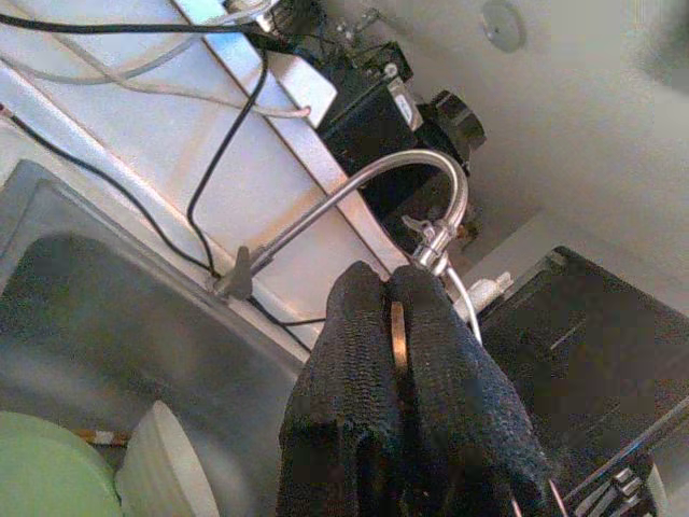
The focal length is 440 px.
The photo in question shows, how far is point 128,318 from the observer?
0.495 m

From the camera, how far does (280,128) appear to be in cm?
54.4

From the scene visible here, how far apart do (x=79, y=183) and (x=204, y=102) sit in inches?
6.39

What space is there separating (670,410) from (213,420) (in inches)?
23.32

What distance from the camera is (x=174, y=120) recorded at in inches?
19.72

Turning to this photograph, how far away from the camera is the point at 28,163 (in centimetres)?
40.1

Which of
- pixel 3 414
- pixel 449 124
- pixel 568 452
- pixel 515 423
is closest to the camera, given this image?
pixel 515 423

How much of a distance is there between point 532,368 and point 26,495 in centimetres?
61.0

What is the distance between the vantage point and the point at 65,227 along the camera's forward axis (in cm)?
38.9

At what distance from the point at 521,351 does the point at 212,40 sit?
587 millimetres

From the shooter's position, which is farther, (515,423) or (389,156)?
(389,156)

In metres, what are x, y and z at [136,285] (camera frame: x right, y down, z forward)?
(-0.234, 0.029, 0.479)

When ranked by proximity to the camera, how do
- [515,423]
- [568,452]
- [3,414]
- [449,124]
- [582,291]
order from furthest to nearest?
[449,124] → [582,291] → [568,452] → [3,414] → [515,423]

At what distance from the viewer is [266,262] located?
0.580 meters

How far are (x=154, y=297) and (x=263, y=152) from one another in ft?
0.739

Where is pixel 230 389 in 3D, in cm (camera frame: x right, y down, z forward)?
(-16.2, 18.1, 60.6)

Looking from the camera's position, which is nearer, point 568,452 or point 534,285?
point 568,452

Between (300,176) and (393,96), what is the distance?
0.226 m

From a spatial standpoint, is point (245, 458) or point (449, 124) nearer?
point (245, 458)

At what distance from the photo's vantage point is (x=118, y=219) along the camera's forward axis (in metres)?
0.490

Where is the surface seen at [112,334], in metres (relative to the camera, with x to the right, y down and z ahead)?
(-0.269, 0.085, 0.495)

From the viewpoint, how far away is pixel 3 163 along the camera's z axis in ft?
1.230

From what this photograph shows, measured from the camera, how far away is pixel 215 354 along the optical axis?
575 millimetres
